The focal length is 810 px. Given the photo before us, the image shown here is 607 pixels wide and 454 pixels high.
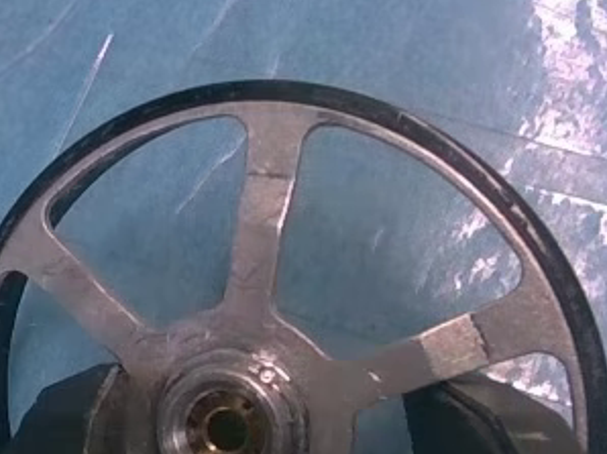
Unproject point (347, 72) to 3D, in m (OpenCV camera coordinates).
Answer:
(0.007, -0.027, 0.145)

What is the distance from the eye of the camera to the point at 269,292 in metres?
0.10

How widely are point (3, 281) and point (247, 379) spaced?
0.04m

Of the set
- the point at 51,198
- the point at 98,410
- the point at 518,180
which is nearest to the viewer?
the point at 98,410

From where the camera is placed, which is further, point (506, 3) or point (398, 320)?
point (506, 3)

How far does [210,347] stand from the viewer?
0.10 metres

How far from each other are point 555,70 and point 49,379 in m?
0.10

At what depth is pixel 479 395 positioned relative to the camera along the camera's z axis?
0.09 meters

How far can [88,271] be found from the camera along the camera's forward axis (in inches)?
4.13

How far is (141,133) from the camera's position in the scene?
10.8cm

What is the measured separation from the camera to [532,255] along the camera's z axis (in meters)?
0.10

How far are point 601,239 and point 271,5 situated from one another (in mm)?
70

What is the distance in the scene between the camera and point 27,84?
0.487ft

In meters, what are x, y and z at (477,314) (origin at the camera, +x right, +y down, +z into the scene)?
(0.021, 0.011, 0.100)

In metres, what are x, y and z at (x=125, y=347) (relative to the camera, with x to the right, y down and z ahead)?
(-0.023, 0.016, 0.101)

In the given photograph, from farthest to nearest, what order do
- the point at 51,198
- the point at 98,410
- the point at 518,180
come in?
the point at 518,180, the point at 51,198, the point at 98,410

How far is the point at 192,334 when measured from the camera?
0.334 ft

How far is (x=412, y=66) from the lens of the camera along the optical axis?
14.5 cm

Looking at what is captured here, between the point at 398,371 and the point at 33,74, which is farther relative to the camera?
the point at 33,74

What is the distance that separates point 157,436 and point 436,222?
2.35 inches

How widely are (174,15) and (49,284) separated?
0.221ft

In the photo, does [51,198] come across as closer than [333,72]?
Yes

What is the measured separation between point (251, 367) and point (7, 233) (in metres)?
0.04
